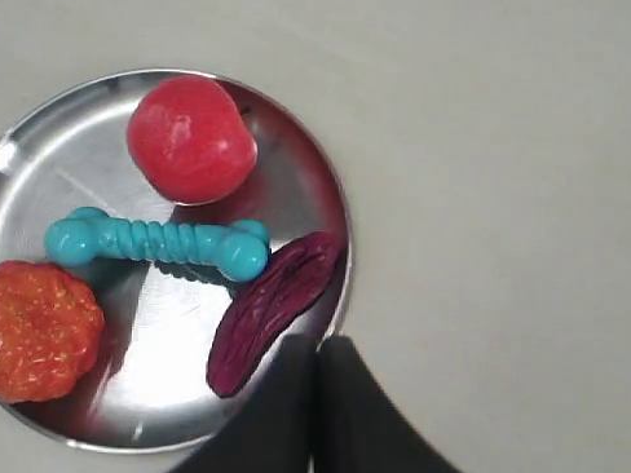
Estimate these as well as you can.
Is it the case that the turquoise bone located at (157, 241) lies farther from the camera than the point at (106, 73)?
A) No
B) Yes
A
What's the as-the-crow-flies distance from the silver plate located at (32, 144) to the turquoise bone located at (157, 241)?
A) 8.3 cm
B) 12.8 cm
B
The point at (587, 441) to the point at (70, 430), how far?
A) 21.6 cm
B) 31.2 cm
B
How much more distant from the viewpoint is the point at (70, 430) than the point at (299, 411)?
A) 52.9 cm
B) 29.4 cm
B
Estimate depth: the silver plate located at (32, 144).
A) 43.7 cm
B) 22.7 cm
C) 11.8 cm
A
how far the point at (106, 73) from the point at (74, 71)
2.4 cm.
80 cm — is the point at (74, 71) closer than that to the camera?
A) No
B) Yes
B
